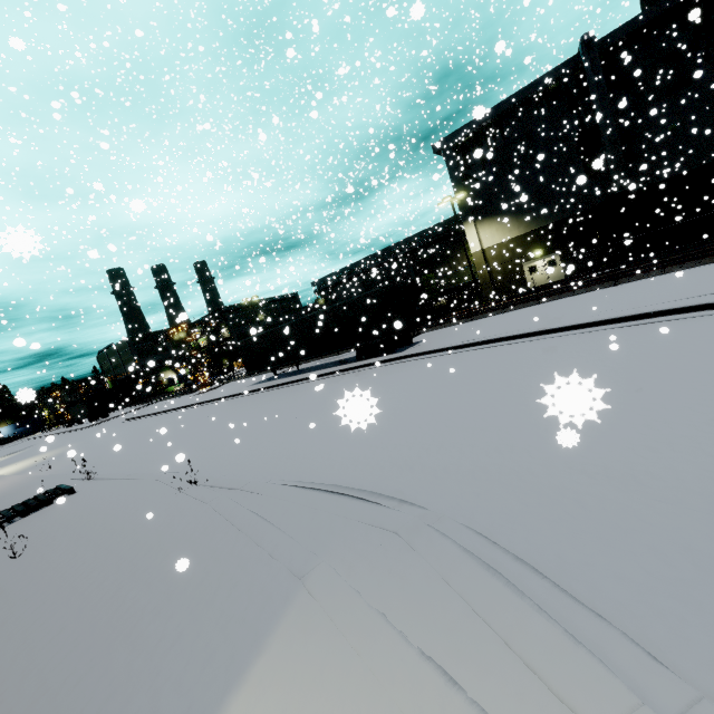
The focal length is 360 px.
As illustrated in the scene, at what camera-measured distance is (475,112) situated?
443 centimetres

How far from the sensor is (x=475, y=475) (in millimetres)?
5184

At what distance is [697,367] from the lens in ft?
20.7

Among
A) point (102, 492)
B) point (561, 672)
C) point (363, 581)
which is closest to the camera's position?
point (561, 672)

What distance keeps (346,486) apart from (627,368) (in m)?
6.18

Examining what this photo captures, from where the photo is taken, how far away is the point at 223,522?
5.80 meters

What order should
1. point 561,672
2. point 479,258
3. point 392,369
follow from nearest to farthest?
point 561,672
point 392,369
point 479,258

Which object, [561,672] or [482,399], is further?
[482,399]

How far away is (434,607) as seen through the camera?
293cm

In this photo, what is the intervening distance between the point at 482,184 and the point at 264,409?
29229mm

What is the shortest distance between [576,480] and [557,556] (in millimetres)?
1307

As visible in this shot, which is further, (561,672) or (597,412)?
(597,412)

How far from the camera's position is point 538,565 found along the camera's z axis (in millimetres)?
3338

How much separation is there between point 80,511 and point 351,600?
9.49 metres

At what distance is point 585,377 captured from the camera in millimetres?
7582

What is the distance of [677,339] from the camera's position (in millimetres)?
8008

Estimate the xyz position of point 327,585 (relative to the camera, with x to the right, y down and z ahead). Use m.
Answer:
(-0.30, 2.28, 3.57)

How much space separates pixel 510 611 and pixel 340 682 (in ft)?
4.38

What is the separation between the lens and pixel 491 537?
3.89m

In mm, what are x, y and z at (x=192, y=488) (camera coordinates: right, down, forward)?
(-3686, 2936, 7996)

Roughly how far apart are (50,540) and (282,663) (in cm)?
797

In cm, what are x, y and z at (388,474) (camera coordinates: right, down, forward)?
(55, 203, 616)

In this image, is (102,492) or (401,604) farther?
(102,492)
